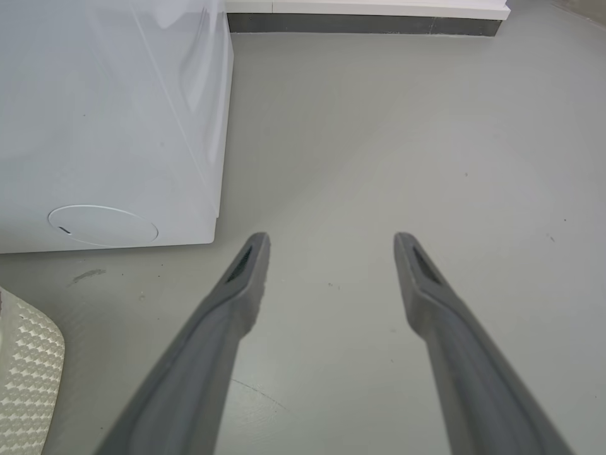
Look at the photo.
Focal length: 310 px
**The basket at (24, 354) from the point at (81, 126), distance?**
23.5cm

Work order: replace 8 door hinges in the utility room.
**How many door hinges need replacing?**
8 door hinges

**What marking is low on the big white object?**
A thin oval outline

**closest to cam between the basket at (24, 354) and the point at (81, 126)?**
the point at (81, 126)

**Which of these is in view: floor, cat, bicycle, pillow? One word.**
Floor

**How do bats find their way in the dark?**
Many bats use echolocation, listening for the echoes of their calls.

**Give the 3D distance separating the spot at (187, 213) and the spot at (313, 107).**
38.3cm

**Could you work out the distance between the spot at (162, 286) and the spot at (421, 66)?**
70.9cm

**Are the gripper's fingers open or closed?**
The gripper's fingers are open.

